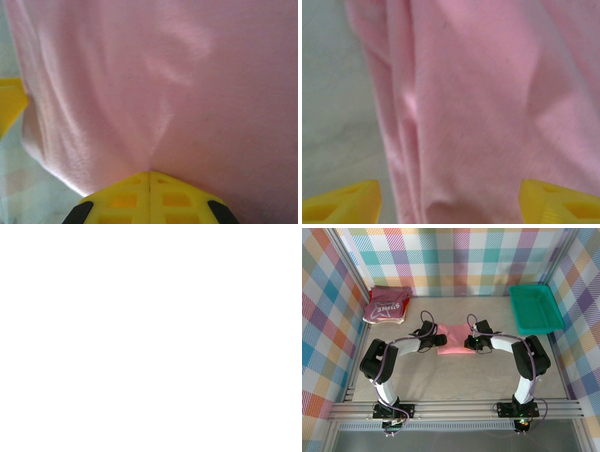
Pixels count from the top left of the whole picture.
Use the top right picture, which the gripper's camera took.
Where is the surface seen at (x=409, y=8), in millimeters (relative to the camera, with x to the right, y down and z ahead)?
(-23, -57, 117)

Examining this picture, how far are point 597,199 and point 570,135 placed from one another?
0.172 feet

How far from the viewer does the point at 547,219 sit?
0.070 meters

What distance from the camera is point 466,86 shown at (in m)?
0.113

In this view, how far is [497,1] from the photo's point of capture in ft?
0.387

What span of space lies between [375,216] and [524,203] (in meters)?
0.063

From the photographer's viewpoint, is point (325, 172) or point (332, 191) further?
point (325, 172)

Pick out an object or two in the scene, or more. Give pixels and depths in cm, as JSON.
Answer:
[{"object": "folded pink cloth", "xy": [483, 100], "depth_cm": 11.5}]

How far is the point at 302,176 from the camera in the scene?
0.317ft

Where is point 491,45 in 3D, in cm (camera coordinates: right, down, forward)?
(2.2, -3.7, 11.7)

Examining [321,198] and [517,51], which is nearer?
[321,198]

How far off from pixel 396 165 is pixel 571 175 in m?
0.097

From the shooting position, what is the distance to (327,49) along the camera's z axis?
10.4 cm

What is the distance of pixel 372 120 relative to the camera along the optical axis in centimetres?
11.0

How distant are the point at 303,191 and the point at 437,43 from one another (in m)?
0.097

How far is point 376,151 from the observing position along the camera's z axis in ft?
0.360

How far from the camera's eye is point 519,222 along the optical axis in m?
0.112
